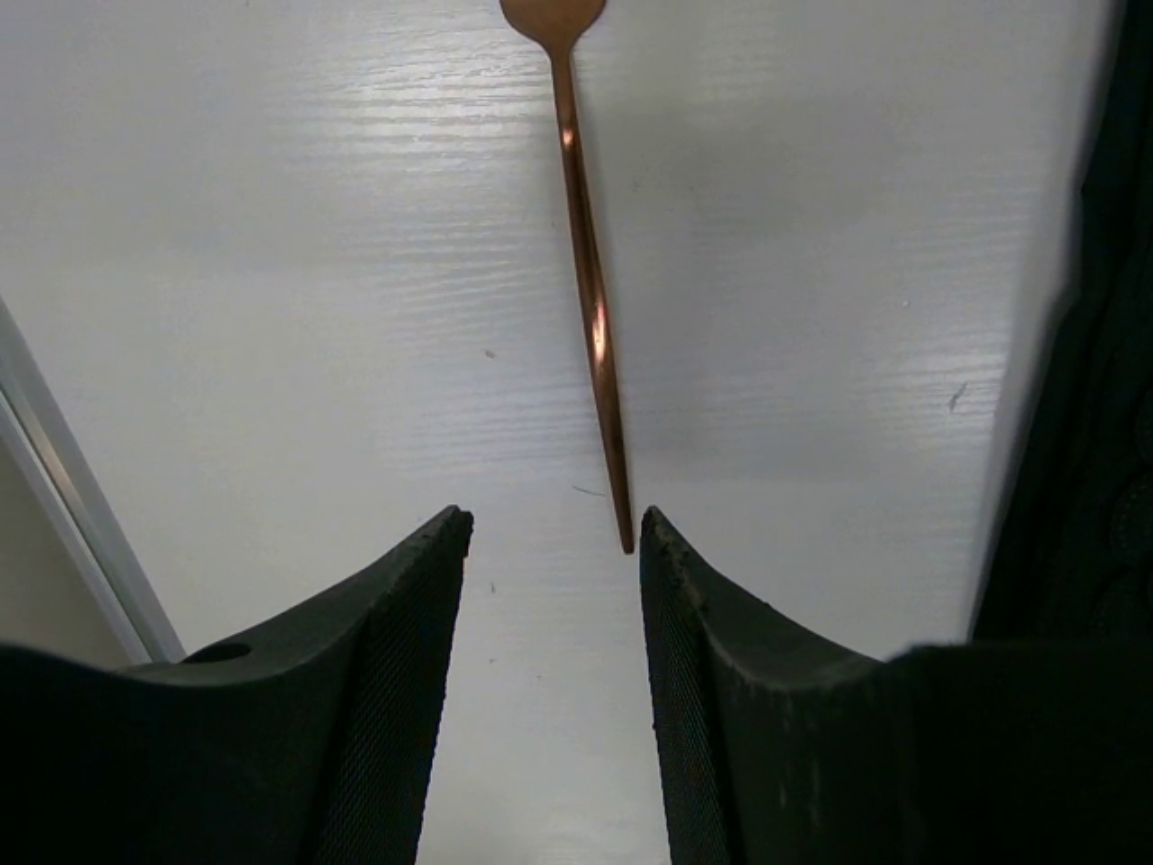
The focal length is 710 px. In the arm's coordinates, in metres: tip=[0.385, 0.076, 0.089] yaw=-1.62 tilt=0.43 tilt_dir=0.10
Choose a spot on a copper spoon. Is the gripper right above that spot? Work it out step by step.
Copper spoon: pixel (553, 26)
Spot straight below the gripper: (575, 386)
Gap right in the picture ~ -0.005 m
Gap up in the picture ~ 0.096 m
Picture right, in the arm's axes = (cos(yaw), sin(yaw)) = (cos(-1.62), sin(-1.62)) = (-0.049, -0.999)
Picture up, in the arm's axes = (-sin(yaw), cos(yaw)) = (0.999, -0.049)
Move = gap right * picture right + gap up * picture up = -0.005 * (-0.049, -0.999) + 0.096 * (0.999, -0.049) = (0.096, 0.000) m
Target = tip + move = (0.385, 0.076) + (0.096, 0.000) = (0.481, 0.076) m
Distance to move = sqrt(0.096**2 + 0.000**2) = 0.096 m
Lined up (within 0.02 m)? 0.096 >= 0.02, so no
